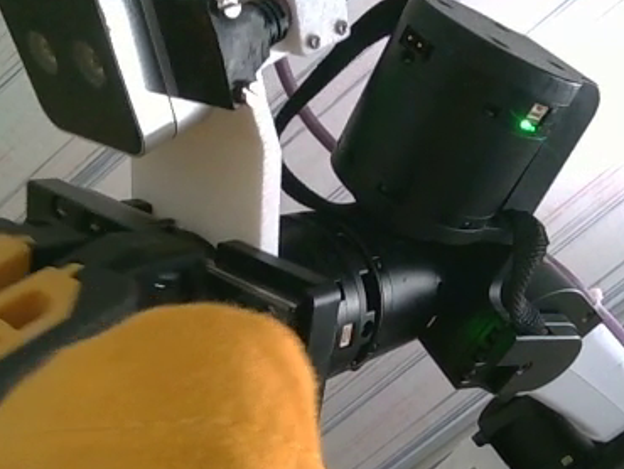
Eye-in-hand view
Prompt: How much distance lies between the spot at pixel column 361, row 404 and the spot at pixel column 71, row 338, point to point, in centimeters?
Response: approx 71.3 centimeters

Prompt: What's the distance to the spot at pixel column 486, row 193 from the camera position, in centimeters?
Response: It's 20.6 centimeters away.

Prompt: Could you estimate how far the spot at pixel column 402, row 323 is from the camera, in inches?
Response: I'd estimate 8.8 inches.

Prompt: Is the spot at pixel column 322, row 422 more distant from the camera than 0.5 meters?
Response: Yes.

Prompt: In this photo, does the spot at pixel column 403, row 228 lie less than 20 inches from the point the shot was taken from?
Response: Yes.

